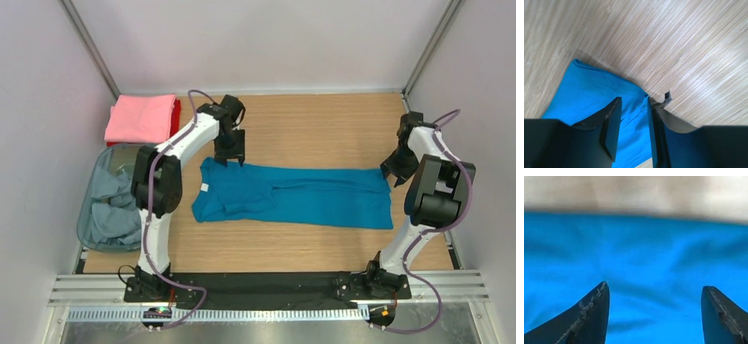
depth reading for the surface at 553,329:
93 millimetres
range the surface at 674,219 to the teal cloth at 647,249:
23 millimetres
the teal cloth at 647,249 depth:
182 millimetres
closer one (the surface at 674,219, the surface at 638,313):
the surface at 674,219
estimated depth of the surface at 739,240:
181 millimetres
